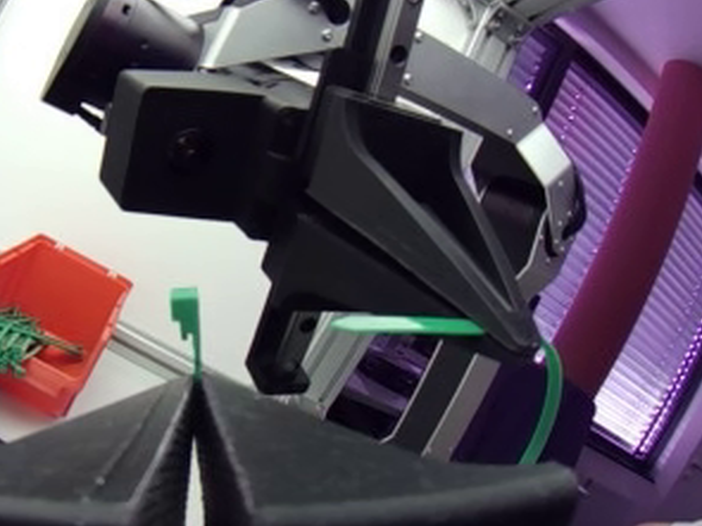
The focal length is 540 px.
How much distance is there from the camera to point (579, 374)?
89.55 inches

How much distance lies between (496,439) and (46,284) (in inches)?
35.98

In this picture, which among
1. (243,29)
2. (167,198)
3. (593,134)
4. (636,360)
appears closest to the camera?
(167,198)

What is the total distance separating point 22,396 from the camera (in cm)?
45.5

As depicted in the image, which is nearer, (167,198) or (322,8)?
(167,198)

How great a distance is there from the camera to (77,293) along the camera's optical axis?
616mm

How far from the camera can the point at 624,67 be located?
2.45 m

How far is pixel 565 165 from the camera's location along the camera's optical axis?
380 mm

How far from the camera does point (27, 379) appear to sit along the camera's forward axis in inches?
16.76

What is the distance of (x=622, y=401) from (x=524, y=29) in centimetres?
307.1

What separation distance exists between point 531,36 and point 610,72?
49.2cm

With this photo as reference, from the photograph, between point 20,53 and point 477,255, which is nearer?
point 477,255

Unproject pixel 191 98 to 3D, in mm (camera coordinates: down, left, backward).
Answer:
(-51, 48, -156)

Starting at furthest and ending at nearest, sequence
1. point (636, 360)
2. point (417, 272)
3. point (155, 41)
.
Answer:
point (636, 360), point (155, 41), point (417, 272)

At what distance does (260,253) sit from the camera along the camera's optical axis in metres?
0.79

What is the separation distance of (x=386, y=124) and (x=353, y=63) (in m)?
0.03

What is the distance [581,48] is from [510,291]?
2.98 metres

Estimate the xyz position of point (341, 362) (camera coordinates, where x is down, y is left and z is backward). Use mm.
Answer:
(150, 11, -813)

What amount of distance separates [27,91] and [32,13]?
0.418ft

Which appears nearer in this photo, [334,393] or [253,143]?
[253,143]

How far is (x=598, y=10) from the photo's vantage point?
2.36 metres

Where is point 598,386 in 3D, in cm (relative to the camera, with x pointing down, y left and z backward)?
(56.4, -119.6, -231.6)

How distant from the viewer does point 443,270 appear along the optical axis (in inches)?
5.00
